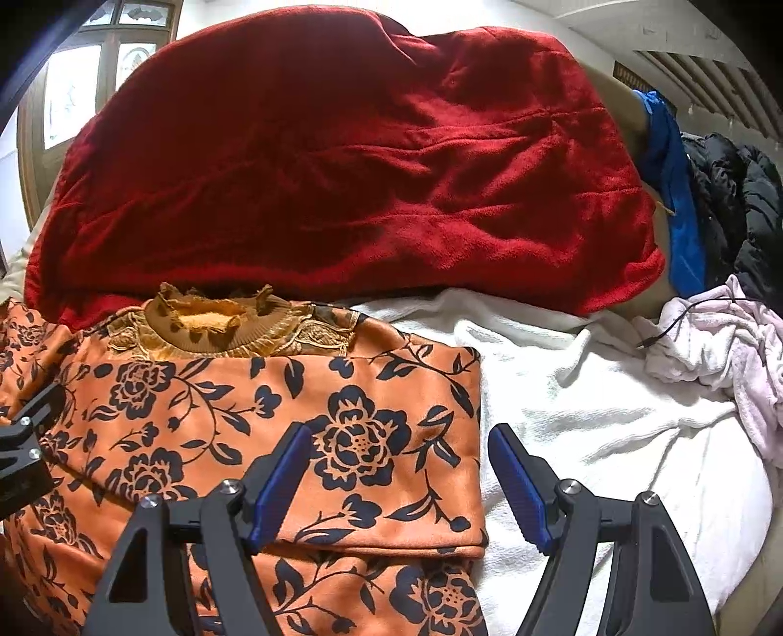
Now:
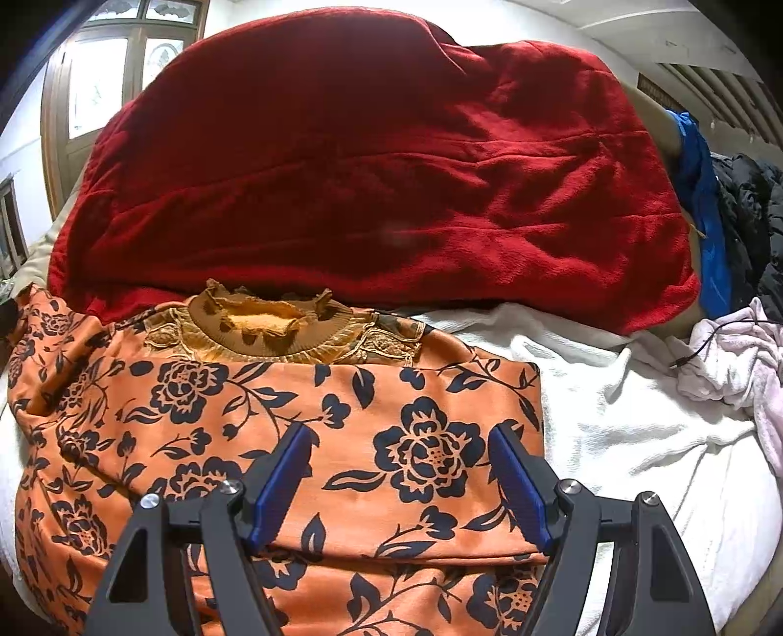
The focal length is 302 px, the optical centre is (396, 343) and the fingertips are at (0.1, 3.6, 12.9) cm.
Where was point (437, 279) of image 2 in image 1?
[379, 268]
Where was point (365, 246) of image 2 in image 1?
[311, 240]
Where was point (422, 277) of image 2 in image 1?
[365, 267]
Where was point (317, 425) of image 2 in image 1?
[250, 416]
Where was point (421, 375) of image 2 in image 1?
[350, 364]
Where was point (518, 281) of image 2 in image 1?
[461, 265]
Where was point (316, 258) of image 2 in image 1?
[266, 254]
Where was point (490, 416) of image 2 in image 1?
[418, 403]
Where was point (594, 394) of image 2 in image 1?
[545, 378]
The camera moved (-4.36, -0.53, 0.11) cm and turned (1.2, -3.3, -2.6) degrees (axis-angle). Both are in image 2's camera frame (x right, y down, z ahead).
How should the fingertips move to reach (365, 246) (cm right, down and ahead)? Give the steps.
Match in image 1: (311, 240)
Lens distortion: too large to triangulate
Depth: about 31.7 cm
Right of the camera: about -3.4 cm
Down from the camera: about -10.7 cm
From the fingertips = (right, down, depth) - fingertips = (-3.4, -10.7, 31.7) - (0.1, 3.6, 12.9) = (-3.5, -14.3, 18.8) cm
Would closing now pinch that exact spot? no
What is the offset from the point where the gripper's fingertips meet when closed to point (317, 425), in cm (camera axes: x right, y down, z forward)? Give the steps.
Match in image 1: (250, 416)
Lens distortion: too large to triangulate
Depth: about 20.6 cm
Right of the camera: about -5.7 cm
Down from the camera: about 5.9 cm
From the fingertips = (right, down, depth) - fingertips = (-5.7, 5.9, 20.6) - (0.1, 3.6, 12.9) = (-5.8, 2.3, 7.7) cm
Would closing now pinch that exact spot? no
